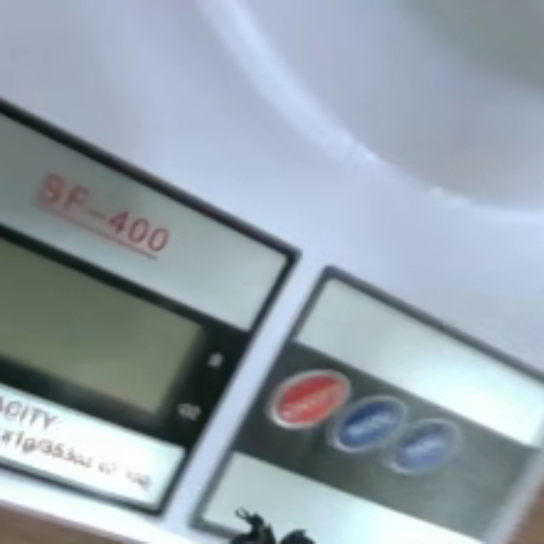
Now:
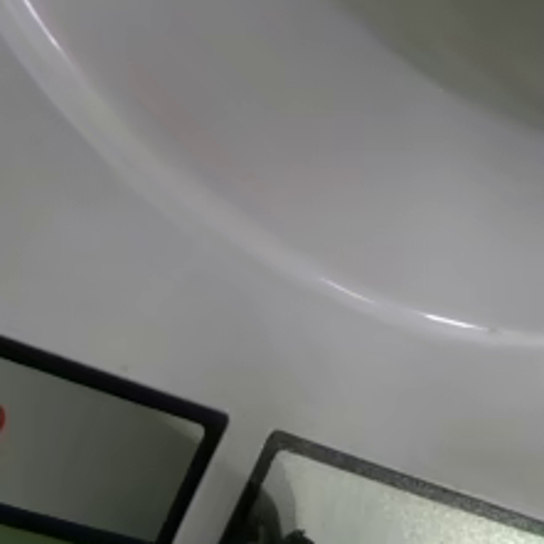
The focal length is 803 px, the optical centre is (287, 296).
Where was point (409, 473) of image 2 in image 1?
[411, 305]
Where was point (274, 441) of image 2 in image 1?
[328, 272]
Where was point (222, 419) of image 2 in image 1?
[298, 253]
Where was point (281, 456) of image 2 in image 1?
[331, 282]
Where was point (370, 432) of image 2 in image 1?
[388, 274]
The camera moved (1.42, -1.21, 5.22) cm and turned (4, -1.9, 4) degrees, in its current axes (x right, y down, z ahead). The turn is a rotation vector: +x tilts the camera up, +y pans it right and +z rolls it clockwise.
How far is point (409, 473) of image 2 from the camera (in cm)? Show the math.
In image 1: (411, 305)
Lens distortion: small
Corrected for the turn = (411, 305) rotated by (-4, 1.9, -4) degrees = (441, 352)
Parallax in y = 352 - 473 = -121 px
Pixels from centre = 352 - 296 = 56 px
Depth = (focal length × move down - pixels from centre × move ahead) / parallax = (803 × (-1.21) - 56 × 5.22) / (-121) = (-971.63 - 292.32) / (-121) = -1263.95 / (-121) = 10.4 cm
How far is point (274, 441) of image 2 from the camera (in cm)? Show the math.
In image 1: (328, 272)
Lens distortion: small
Corrected for the turn = (328, 272) rotated by (-4, 1.9, -4) degrees = (355, 324)
Parallax in y = 324 - 441 = -117 px
Pixels from centre = 324 - 296 = 28 px
Depth = (focal length × move down - pixels from centre × move ahead) / parallax = (803 × (-1.21) - 28 × 5.22) / (-117) = (-971.63 - 146.16) / (-117) = -1117.79 / (-117) = 9.6 cm
